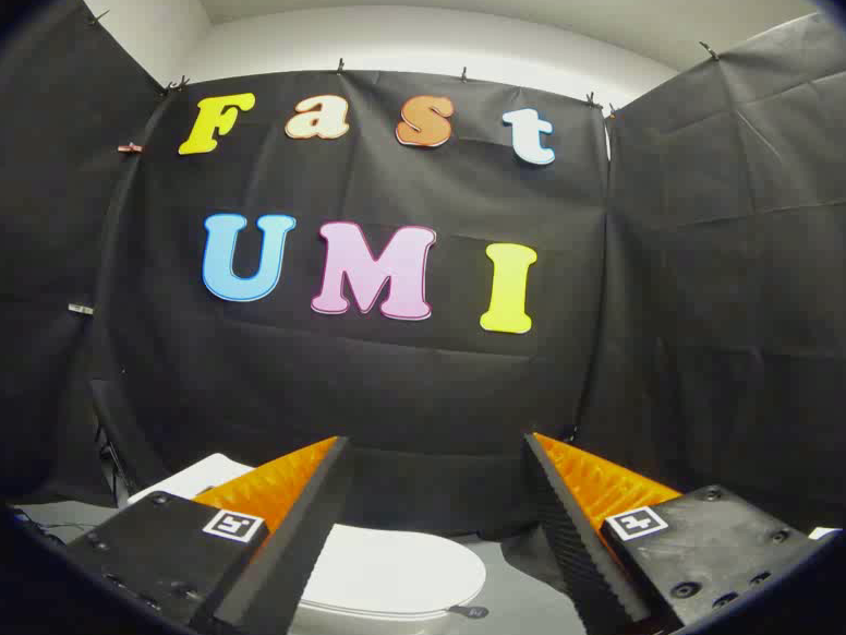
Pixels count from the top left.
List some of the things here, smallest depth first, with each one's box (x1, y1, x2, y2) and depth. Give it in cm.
- blue letter U: [203, 214, 297, 302]; 94.3 cm
- black curtain: [99, 71, 606, 532]; 98.0 cm
- yellow letter: [178, 93, 255, 155]; 100.8 cm
- pink letter M: [312, 221, 436, 321]; 101.0 cm
- yellow letter: [481, 243, 537, 334]; 107.4 cm
- yellow letter: [285, 95, 350, 140]; 107.4 cm

